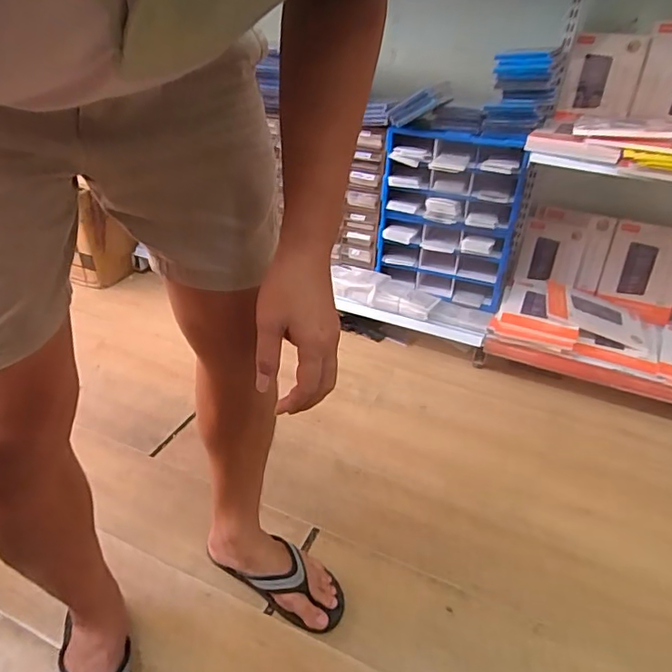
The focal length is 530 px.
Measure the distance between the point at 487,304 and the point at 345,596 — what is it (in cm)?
88.7

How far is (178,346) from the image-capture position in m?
1.48

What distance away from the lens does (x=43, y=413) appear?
1.721 feet

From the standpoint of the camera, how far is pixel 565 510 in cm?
106.8

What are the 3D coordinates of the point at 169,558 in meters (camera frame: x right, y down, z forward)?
(-0.309, 0.414, 0.981)

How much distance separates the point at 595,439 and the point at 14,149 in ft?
4.14

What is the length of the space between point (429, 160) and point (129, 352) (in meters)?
0.94

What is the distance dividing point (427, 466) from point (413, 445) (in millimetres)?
74

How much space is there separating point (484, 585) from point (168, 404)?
2.626 feet

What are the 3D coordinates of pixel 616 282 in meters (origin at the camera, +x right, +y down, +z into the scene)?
(0.801, -0.152, 1.512)

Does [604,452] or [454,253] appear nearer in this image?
[604,452]

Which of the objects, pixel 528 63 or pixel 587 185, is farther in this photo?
pixel 587 185

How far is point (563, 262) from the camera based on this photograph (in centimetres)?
154.5

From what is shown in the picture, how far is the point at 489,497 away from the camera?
1.12 meters

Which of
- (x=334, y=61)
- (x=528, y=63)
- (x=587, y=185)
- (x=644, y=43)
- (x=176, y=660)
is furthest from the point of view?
(x=587, y=185)

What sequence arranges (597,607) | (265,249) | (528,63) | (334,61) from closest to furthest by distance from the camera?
(334,61), (265,249), (597,607), (528,63)

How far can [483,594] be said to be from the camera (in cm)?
93.2

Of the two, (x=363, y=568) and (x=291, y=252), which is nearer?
(x=291, y=252)

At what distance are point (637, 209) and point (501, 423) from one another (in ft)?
2.38

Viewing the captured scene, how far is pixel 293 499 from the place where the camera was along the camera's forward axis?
1089 millimetres

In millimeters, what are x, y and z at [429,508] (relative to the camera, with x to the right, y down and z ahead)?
(190, 353, 1080)

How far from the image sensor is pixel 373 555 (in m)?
0.99

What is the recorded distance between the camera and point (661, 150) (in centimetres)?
108.2
